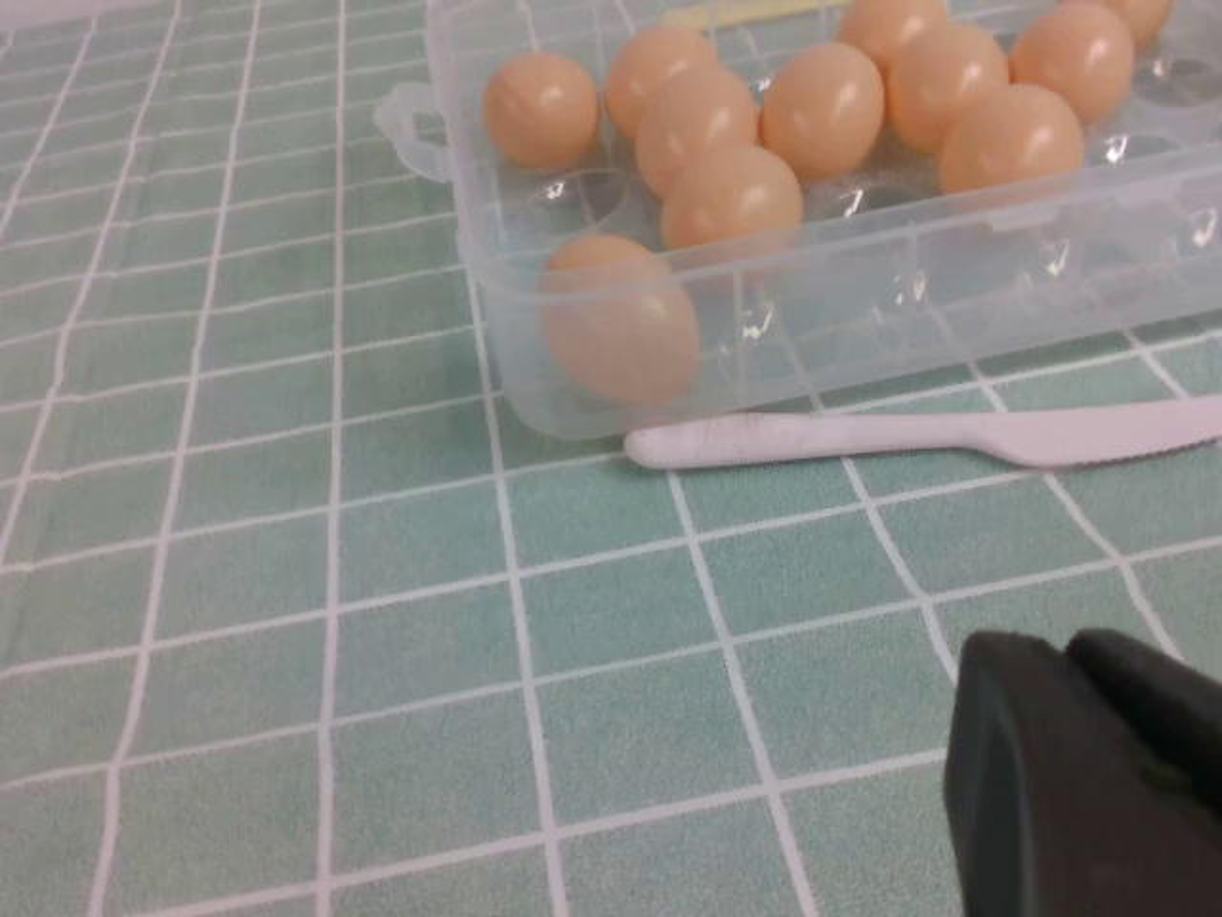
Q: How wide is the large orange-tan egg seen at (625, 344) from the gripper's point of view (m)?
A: The large orange-tan egg seen at (625, 344): about 0.040 meters.
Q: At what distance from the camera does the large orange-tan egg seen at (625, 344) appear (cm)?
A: It's roughly 30.6 centimeters from the lens.
